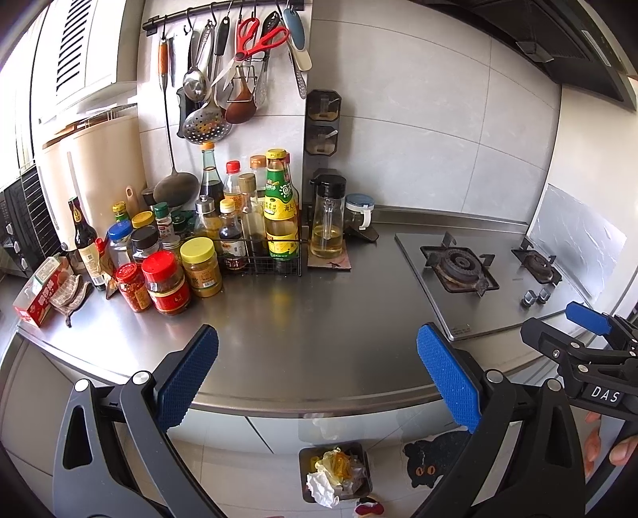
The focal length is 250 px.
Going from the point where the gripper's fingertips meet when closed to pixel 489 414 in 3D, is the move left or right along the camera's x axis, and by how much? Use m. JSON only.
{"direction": "right", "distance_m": 0.051}

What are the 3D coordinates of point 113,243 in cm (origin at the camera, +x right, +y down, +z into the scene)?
(-44.1, -2.9, 38.6)

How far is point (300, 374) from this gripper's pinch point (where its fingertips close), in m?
0.27

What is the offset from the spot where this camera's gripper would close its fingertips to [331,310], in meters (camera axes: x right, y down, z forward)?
(0.024, 0.070, 0.343)

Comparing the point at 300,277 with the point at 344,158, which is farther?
the point at 344,158

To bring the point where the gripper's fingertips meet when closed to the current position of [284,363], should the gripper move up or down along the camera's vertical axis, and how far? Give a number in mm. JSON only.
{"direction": "down", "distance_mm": 138}

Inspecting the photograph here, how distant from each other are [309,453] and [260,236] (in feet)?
2.13

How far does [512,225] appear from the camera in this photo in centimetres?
83.6

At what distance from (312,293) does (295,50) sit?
0.52 m

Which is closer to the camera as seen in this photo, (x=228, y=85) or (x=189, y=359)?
(x=189, y=359)

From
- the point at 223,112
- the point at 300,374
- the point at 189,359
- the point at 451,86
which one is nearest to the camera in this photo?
the point at 189,359

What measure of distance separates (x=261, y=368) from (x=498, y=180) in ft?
3.27

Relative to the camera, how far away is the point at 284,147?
533mm

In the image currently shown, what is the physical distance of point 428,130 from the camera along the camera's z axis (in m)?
0.63

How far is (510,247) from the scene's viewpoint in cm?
72.6

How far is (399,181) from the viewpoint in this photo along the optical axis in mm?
734

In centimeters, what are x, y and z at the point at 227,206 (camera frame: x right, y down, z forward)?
(-18.1, -10.0, 45.3)

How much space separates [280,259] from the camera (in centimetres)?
52.4

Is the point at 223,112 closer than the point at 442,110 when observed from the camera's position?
Yes

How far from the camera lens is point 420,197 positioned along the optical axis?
0.77 m

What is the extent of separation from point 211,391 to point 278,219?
33.1 centimetres

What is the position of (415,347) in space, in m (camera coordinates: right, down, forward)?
(0.175, 0.166, 0.403)

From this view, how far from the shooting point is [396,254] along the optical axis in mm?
647

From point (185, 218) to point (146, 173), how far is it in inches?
7.86

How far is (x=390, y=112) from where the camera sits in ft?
1.98

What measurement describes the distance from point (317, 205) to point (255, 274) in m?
0.21

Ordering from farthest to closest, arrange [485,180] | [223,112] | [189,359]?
[485,180]
[223,112]
[189,359]
